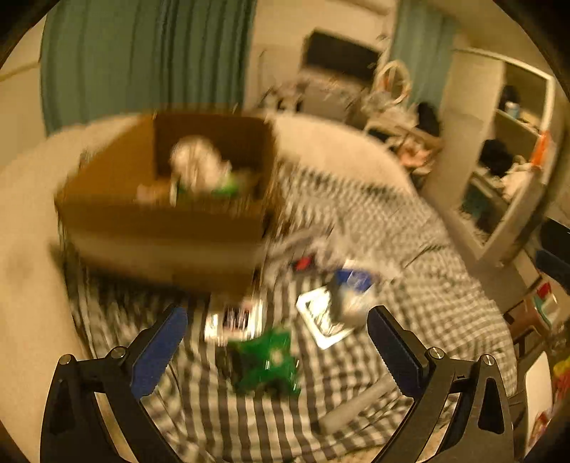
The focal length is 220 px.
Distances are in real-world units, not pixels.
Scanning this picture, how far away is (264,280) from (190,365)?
0.460 ft

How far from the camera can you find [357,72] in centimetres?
158.3

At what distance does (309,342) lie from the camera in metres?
0.23

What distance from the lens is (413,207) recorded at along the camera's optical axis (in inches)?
16.63

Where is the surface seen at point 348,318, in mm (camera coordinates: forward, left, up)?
(236, -84, -88)

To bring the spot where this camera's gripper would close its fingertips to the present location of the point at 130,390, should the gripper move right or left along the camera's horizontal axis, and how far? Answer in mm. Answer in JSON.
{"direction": "left", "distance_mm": 45}

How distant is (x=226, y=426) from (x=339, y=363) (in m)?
0.14

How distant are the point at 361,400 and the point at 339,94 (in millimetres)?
2065

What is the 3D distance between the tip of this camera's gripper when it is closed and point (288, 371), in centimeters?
9.5

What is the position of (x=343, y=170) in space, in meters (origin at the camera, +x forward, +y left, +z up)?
(0.493, -0.162, 0.178)

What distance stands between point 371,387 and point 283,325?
0.13 meters

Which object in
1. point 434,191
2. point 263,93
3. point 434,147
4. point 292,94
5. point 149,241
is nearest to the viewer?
point 149,241

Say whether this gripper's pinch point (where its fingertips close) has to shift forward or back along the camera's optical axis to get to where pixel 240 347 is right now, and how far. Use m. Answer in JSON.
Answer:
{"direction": "forward", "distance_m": 0.067}

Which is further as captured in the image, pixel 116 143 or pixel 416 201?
pixel 416 201

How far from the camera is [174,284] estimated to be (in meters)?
0.22

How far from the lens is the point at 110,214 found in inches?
5.58

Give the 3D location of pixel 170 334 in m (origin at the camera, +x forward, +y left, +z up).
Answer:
(0.083, 0.047, -0.040)

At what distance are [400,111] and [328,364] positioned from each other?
2.45 meters

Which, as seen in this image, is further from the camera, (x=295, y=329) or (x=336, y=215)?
(x=336, y=215)

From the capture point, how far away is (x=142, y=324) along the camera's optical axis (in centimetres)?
20.1

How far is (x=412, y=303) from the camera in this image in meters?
0.27

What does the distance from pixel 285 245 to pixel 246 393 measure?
18.4 centimetres

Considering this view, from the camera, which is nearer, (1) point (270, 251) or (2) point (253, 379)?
(2) point (253, 379)

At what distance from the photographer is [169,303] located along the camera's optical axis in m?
0.23

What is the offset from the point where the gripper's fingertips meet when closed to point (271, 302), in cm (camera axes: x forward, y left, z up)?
(13.1, 0.6, -3.7)

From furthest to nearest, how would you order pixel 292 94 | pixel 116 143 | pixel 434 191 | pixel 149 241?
1. pixel 434 191
2. pixel 292 94
3. pixel 116 143
4. pixel 149 241

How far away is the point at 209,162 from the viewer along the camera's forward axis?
258 mm
